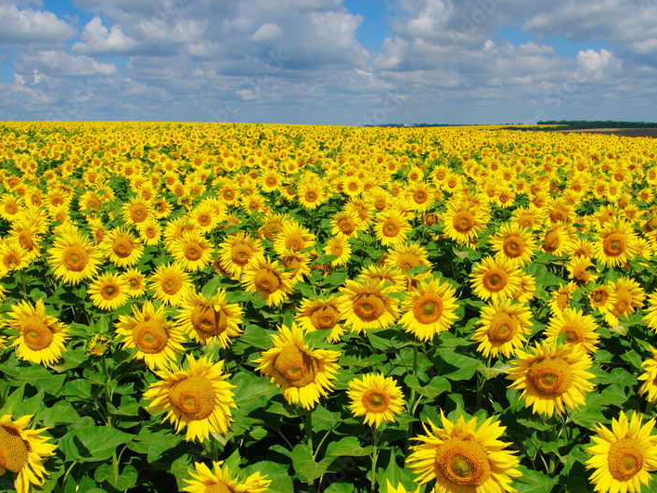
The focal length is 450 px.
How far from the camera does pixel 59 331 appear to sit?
3.52 m

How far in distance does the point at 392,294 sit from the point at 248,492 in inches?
81.2

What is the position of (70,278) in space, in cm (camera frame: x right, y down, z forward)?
(-302, 38, 501)

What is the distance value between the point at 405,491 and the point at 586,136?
35780 millimetres

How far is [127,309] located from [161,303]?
648 millimetres

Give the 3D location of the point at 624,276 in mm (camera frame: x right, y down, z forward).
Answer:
(3561, 358, 5799)

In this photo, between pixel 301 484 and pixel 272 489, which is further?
pixel 301 484

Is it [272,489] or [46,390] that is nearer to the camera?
[272,489]

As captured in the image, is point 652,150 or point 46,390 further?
point 652,150

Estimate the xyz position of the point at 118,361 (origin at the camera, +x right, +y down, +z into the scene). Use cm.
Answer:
(-167, 91, 343)

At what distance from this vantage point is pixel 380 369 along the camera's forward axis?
3836 millimetres

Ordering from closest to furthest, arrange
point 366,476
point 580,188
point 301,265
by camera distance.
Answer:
point 366,476
point 301,265
point 580,188

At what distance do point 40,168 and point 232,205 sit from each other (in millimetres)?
10971

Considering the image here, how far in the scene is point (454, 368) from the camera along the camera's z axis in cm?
352

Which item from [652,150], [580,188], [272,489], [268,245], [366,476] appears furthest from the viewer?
[652,150]

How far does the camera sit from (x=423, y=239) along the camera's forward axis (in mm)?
7182

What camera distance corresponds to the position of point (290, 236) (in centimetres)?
544

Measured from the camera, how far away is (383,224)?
6.50 m

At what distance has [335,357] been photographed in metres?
2.96

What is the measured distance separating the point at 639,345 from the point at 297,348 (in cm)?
327

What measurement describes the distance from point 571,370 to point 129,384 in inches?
129

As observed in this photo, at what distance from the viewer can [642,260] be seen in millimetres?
5788

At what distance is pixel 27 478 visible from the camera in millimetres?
2252
